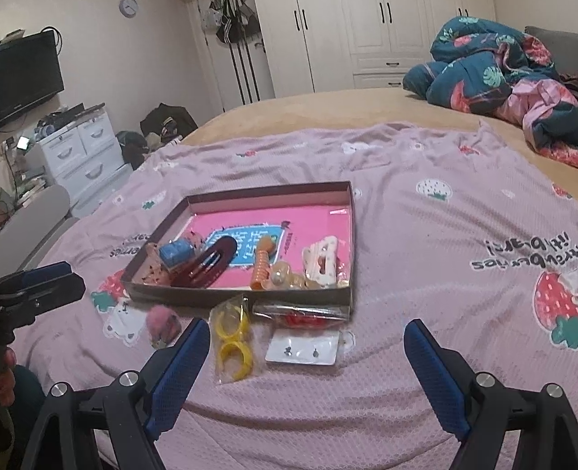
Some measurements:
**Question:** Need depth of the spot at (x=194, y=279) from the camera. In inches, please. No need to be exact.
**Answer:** That's 13 inches.

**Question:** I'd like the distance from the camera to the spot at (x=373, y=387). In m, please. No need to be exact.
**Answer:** Looks like 0.19 meters.

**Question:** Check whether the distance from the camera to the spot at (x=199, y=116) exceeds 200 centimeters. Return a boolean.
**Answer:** true

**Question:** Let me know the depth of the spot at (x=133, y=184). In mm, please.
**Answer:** Looks like 713 millimeters.

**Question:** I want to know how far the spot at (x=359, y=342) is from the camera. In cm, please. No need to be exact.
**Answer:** It's roughly 23 centimeters from the lens.

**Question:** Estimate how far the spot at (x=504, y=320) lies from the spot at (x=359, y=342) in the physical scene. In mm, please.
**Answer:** It's about 151 millimeters.

